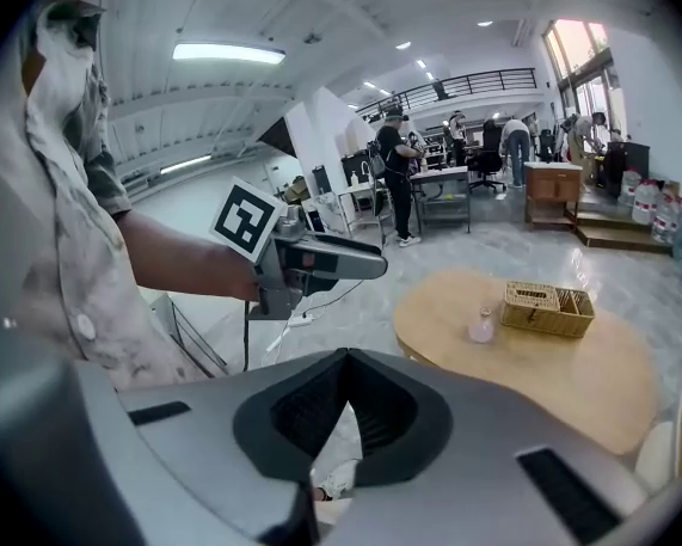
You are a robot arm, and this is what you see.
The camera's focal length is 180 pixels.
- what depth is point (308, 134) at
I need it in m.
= 3.3
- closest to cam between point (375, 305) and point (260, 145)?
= point (375, 305)
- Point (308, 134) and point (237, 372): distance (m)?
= 4.4
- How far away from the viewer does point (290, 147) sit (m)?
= 4.7
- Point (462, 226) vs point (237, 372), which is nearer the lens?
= point (237, 372)
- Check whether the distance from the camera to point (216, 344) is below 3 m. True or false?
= true
